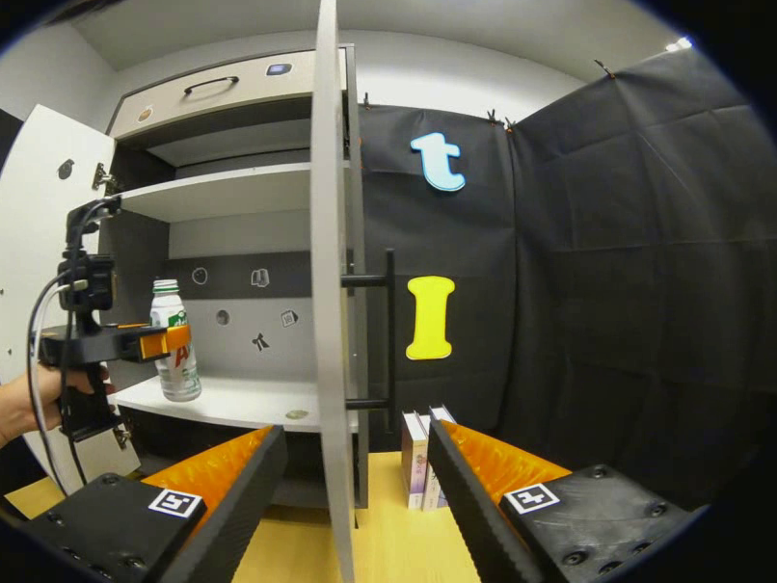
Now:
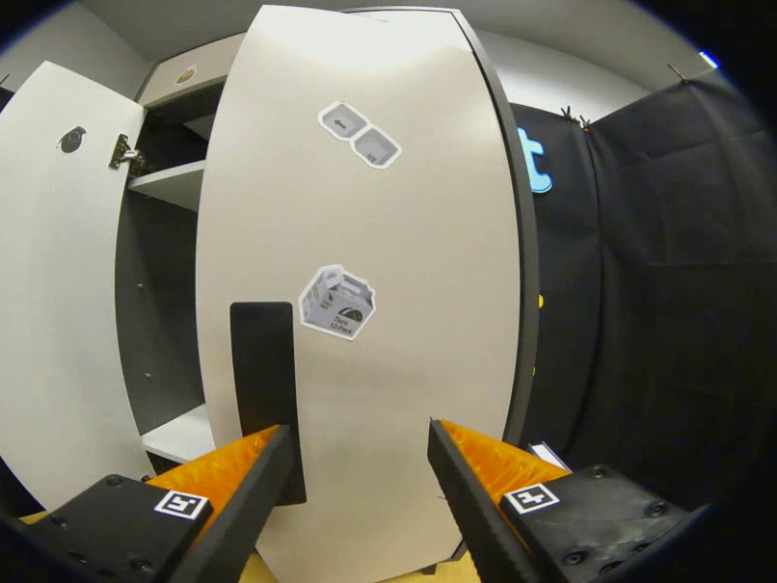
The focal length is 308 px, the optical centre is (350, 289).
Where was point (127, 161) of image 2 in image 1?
[104, 183]
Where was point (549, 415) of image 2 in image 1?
[471, 392]
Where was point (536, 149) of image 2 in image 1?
[453, 152]
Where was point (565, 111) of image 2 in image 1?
[490, 114]
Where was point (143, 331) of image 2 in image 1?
[117, 310]
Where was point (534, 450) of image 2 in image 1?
[436, 411]
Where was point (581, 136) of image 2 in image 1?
[504, 136]
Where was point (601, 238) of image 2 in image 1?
[516, 230]
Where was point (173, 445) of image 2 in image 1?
[137, 398]
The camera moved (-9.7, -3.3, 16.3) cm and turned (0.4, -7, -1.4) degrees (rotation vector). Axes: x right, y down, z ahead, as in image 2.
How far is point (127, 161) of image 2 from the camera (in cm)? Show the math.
Same point in image 1: (104, 183)
Lens distortion: too large to triangulate
Estimated depth ≈ 32.2 cm
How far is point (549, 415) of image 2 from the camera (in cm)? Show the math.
Same point in image 1: (471, 392)
Lens distortion: too large to triangulate
Estimated depth ≈ 80.0 cm
